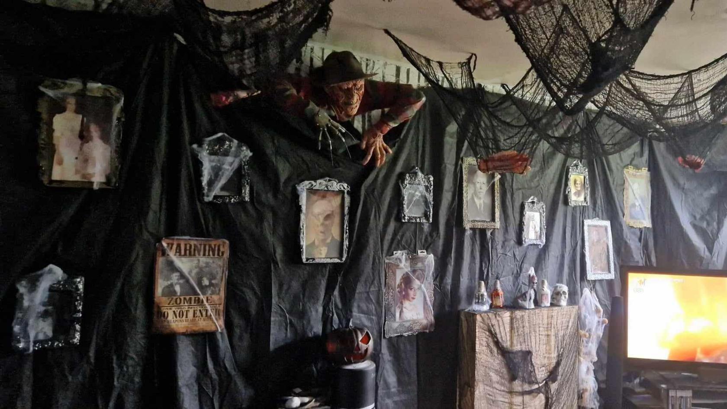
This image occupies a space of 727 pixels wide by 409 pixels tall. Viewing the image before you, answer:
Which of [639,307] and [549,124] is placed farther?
[639,307]

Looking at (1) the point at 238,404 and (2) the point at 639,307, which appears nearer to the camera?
(1) the point at 238,404

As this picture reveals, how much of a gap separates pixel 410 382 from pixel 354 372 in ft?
1.53

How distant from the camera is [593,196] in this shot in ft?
8.23

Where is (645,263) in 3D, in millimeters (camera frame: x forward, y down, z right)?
(2604, 372, 1792)

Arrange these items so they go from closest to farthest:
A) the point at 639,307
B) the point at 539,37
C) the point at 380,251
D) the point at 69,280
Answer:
the point at 539,37 < the point at 69,280 < the point at 380,251 < the point at 639,307

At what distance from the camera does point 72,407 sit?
1.28m

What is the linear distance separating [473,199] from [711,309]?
148 cm

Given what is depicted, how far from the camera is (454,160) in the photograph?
2057 mm

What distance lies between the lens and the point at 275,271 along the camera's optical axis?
63.2 inches

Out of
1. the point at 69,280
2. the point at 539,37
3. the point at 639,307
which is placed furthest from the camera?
the point at 639,307

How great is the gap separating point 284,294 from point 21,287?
821 mm

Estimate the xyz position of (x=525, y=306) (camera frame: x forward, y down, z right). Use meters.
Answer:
(2.08, 0.52, 0.82)

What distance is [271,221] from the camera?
63.4 inches

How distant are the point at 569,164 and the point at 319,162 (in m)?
1.57

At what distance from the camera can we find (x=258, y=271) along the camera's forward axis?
5.19 ft

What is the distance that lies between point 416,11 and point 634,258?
2.12 m

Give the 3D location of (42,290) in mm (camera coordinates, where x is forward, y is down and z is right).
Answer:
(1262, 264, -987)

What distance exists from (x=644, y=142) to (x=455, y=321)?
1.77 m

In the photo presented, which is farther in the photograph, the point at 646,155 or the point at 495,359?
the point at 646,155

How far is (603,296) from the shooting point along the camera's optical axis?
8.14ft

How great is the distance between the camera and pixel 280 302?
1609mm

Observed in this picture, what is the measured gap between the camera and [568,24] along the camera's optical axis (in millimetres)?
1065
